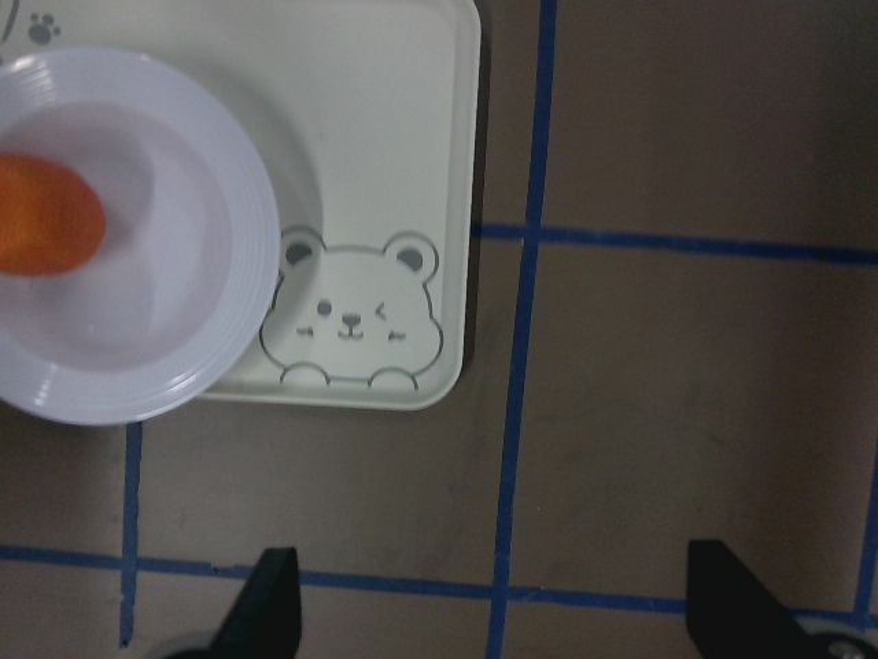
### The orange, left of the hand or right of it? Reply in plain English.
From what I can see, left.

### Find: distance between gripper tips and the white round plate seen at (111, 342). Reply in plain English.
About 13.3 in straight-line.

### how much up/down does the arm need to go, in the gripper's frame, to face the orange straight on
Reply in plain English.
Offset is 3.9 in up.

### the depth at the orange? Reply in plain English.
About 13.5 in from the camera.

